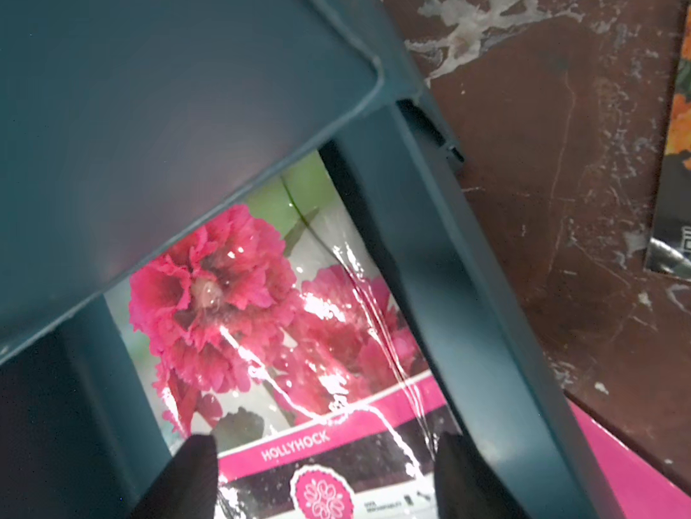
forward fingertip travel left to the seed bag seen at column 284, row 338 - 5.3 cm
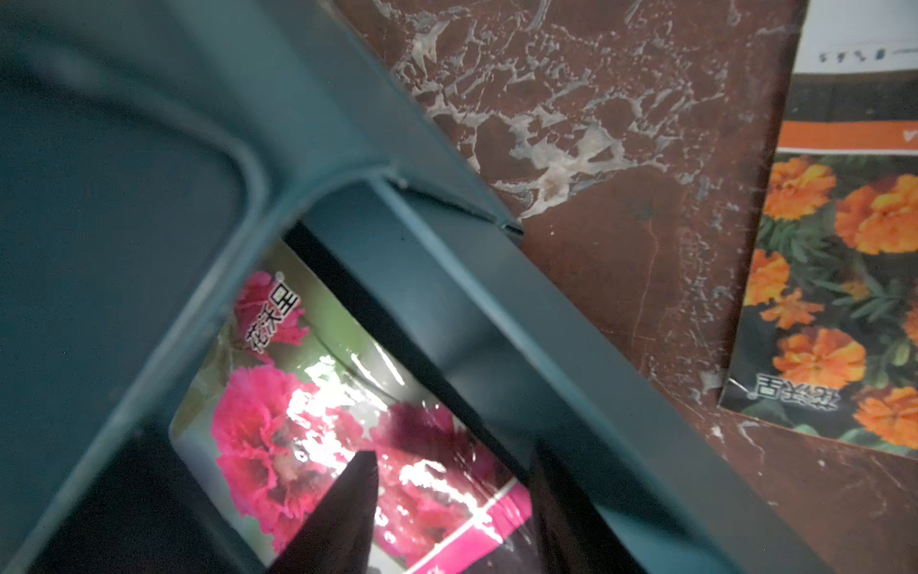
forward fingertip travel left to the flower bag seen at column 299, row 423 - 1.7 cm
